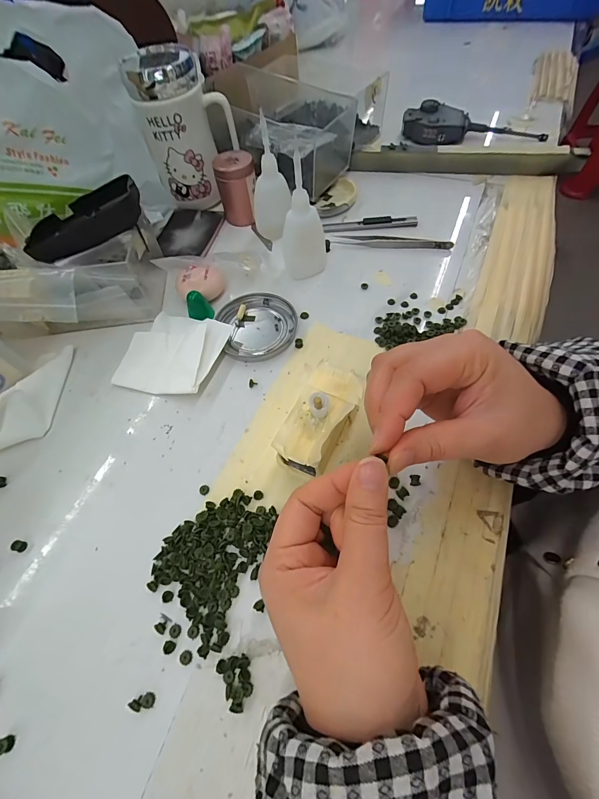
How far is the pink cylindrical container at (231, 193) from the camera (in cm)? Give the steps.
Edges: (231, 150), (242, 227)
Actual size parallel to the image plane ≈ 9.0 cm
Size in pixels = √((242 − 231)² + (227 − 150)²) = 78 px
Focal length ≈ 350 px
Depth = focal length × actual size ÷ size in pixels = 350 × 9.0 ÷ 78 = 40.4 cm
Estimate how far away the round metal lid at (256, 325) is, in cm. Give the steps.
Edges: (215, 319), (297, 319)
Actual size parallel to the image plane ≈ 7.9 cm
Size in pixels = 297 − 215 = 82 px
Depth = focal length × actual size ÷ size in pixels = 350 × 7.9 ÷ 82 = 33.7 cm
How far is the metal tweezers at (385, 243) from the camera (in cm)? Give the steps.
Edges: (332, 239), (454, 245)
Actual size parallel to the image plane ≈ 13.5 cm
Size in pixels = √((454 − 332)² + (245 − 239)²) = 122 px
Depth = focal length × actual size ÷ size in pixels = 350 × 13.5 ÷ 122 = 38.7 cm
